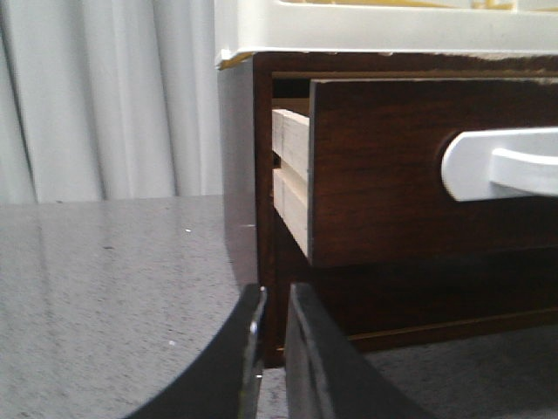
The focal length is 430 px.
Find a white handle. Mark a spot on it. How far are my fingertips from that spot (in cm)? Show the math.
Where the fingertips would meet: pixel (278, 314), depth ≈ 11.6 cm
White handle: pixel (502, 165), depth ≈ 18.0 cm
Forward = object depth − fingertip depth = 18.0 − 11.6 = 6.4 cm
Right of the fingertips ≈ 9.3 cm
Down from the fingertips ≈ -4.4 cm
Total distance = √(forward² + right² + down²) = √(6.4² + 9.3² + (-4.4)²) = 12.1 cm
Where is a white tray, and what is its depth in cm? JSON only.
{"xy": [366, 26], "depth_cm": 27.1}
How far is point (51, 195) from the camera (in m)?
0.80
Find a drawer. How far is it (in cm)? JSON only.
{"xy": [384, 209], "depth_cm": 18.7}
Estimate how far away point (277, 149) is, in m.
0.26
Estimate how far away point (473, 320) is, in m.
0.33
